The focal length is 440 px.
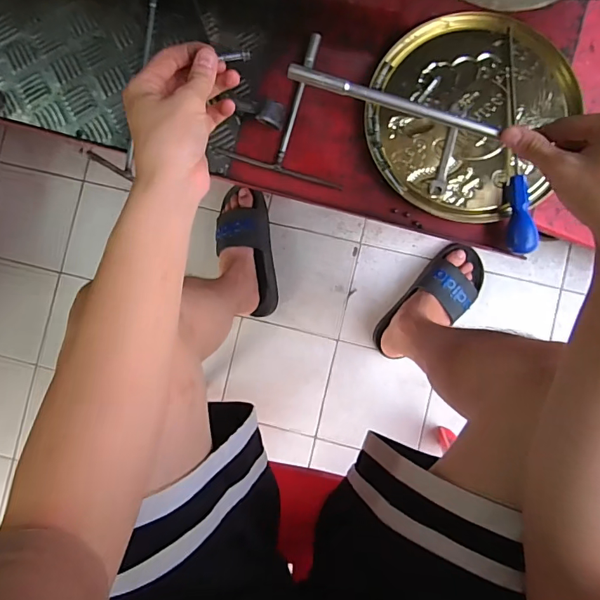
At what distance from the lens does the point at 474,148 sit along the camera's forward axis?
0.54m

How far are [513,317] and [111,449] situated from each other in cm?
80.8

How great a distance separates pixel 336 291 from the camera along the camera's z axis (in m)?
0.89

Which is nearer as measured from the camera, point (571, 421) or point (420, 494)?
point (571, 421)

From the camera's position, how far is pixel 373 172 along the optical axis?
1.810ft

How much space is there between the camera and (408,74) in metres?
0.54

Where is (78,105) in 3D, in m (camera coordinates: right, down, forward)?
(-0.302, -0.267, 0.588)

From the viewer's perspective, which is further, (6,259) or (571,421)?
(6,259)

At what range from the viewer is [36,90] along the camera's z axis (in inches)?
23.29

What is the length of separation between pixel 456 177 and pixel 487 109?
9.6 cm

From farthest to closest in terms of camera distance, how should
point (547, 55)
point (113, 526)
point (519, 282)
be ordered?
1. point (519, 282)
2. point (547, 55)
3. point (113, 526)

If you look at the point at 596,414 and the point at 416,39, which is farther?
the point at 416,39

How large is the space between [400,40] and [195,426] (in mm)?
523

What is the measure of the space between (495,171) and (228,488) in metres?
0.47

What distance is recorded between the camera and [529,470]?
32.8 cm

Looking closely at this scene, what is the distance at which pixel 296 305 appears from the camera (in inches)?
35.10

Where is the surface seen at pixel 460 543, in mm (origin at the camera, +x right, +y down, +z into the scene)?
(132, 199, 376)

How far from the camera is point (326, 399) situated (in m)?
0.89

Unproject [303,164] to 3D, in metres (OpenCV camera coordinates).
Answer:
(0.005, -0.177, 0.558)

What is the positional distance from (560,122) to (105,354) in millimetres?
377

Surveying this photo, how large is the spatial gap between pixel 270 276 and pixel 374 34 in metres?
0.45

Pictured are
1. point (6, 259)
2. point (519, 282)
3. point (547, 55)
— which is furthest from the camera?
point (6, 259)

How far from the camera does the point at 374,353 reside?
0.87m
